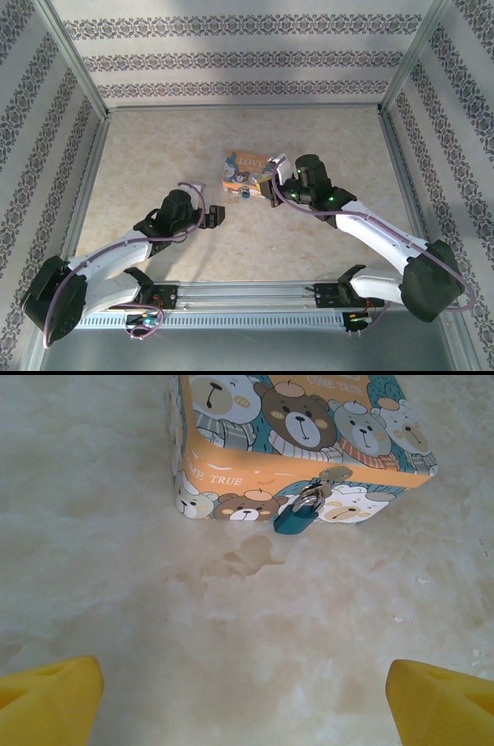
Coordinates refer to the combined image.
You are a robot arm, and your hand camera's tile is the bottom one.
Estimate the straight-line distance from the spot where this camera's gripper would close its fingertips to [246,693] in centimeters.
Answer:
9.3

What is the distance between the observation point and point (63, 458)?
19.4 centimetres

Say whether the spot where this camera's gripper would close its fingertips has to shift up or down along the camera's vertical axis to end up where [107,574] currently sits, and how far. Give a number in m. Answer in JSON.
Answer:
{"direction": "up", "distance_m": 0.027}

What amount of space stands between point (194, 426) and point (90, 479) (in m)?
0.090

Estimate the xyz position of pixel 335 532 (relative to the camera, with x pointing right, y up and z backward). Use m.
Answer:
(0.078, 0.025, -0.252)

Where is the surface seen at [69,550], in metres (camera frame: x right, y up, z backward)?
(-0.099, 0.007, -0.174)

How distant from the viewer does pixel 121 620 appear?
6.65 inches

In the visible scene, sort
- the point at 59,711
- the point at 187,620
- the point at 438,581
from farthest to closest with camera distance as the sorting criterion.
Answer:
the point at 438,581 → the point at 187,620 → the point at 59,711

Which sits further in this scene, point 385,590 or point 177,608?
point 385,590

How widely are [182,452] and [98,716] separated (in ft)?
0.487

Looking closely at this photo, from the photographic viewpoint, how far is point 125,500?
7.80 inches

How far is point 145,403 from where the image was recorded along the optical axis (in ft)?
0.773

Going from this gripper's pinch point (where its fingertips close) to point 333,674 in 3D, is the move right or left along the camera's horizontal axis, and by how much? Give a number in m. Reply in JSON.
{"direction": "right", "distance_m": 0.060}

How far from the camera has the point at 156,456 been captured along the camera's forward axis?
0.220 m

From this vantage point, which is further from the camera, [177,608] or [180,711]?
[177,608]

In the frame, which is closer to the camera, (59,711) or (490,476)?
(59,711)

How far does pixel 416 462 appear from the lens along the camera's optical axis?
0.662 feet

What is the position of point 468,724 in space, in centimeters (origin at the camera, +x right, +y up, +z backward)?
(4.7, -3.3, -6.2)

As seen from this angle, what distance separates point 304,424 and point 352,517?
0.102 m

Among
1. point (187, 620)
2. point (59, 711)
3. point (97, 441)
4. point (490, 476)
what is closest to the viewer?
point (59, 711)

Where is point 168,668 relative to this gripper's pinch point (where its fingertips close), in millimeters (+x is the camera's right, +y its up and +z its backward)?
(-42, -24, -74)

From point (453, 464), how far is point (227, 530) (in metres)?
0.323

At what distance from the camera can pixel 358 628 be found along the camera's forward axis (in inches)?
8.78

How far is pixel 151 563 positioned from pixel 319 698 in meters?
0.135

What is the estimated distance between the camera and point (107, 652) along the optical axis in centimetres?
16.0

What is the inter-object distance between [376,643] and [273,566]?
9.6 cm

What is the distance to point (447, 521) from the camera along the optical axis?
12.43 inches
